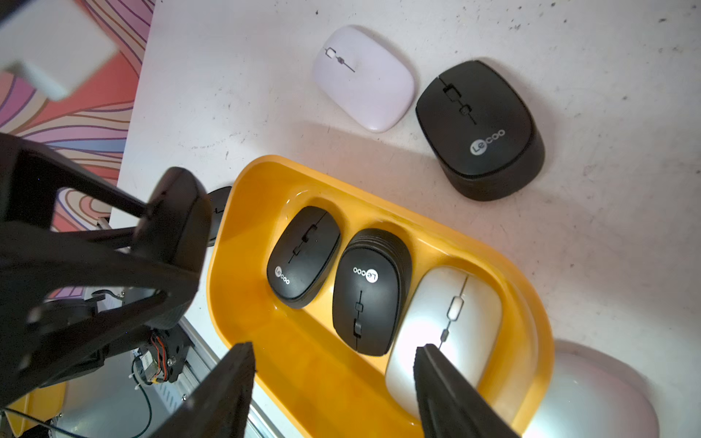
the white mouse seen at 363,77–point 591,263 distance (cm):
21
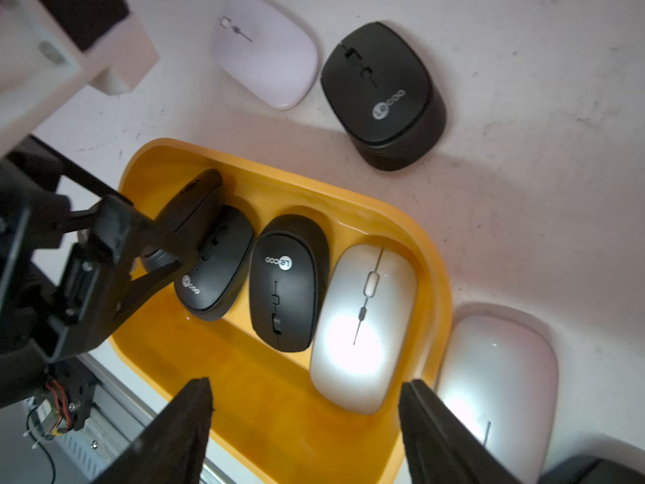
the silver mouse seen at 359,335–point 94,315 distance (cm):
15
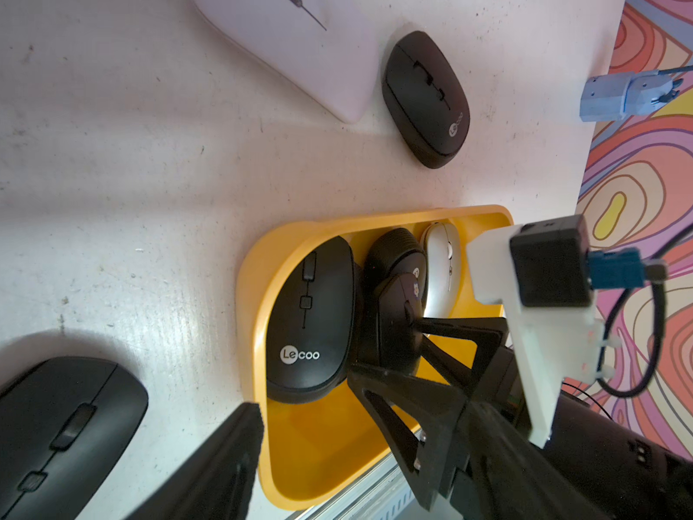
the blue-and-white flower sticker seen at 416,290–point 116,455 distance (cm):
20
